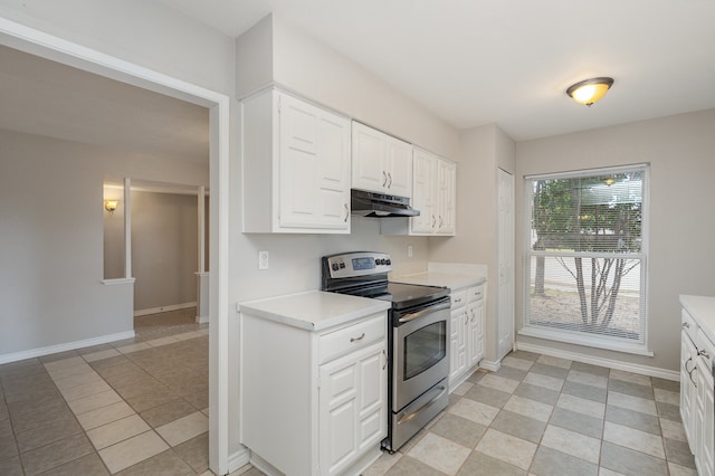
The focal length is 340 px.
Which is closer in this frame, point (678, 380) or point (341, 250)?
point (341, 250)

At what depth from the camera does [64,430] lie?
2.35 meters

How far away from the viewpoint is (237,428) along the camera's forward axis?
2.01 meters

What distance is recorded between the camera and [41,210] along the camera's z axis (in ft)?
12.7

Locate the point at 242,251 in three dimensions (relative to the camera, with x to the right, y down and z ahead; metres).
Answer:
(-0.69, 0.08, 2.03)

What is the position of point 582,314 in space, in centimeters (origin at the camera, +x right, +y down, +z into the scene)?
(254, 86, 379)

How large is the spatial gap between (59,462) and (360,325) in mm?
2016

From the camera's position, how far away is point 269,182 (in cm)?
184

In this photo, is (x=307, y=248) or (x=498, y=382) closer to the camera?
(x=307, y=248)

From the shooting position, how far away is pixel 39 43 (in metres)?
1.34

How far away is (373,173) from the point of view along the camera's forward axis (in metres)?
2.54

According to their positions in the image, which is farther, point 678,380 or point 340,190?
point 678,380

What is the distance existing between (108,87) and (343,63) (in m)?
1.82

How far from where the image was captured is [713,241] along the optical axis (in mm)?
3074

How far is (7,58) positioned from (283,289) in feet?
7.51

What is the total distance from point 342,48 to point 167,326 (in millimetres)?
4749

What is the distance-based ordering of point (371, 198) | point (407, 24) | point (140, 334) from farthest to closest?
point (140, 334), point (371, 198), point (407, 24)

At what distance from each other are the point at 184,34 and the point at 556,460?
3282mm

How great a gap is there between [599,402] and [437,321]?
1.62 meters

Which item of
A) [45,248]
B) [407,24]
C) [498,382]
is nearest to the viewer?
[407,24]

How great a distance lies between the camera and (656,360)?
334cm

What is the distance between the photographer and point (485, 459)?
2076mm

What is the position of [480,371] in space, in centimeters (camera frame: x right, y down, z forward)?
(127, 137, 345)
